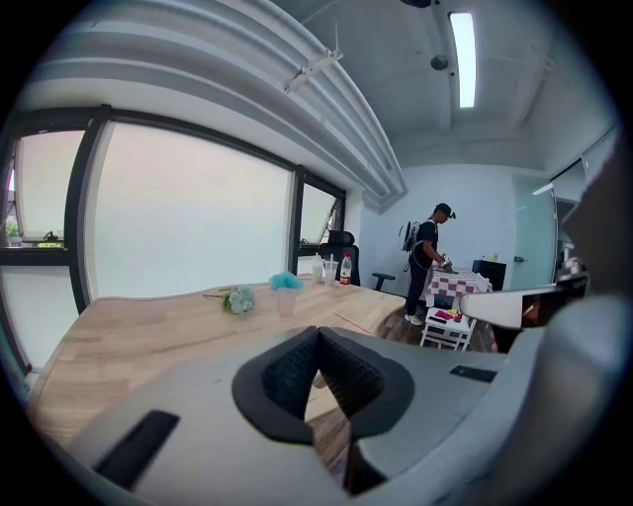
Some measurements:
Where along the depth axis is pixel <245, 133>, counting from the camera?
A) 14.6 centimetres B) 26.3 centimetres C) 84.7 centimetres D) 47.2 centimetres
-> C)
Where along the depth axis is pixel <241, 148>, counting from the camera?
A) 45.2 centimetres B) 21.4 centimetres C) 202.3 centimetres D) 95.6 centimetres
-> D)
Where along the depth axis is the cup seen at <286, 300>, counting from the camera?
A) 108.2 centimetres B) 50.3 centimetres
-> B)
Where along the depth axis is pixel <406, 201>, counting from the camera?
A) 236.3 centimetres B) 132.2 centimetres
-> A)
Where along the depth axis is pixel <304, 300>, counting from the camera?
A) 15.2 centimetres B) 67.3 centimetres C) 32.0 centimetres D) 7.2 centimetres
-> B)
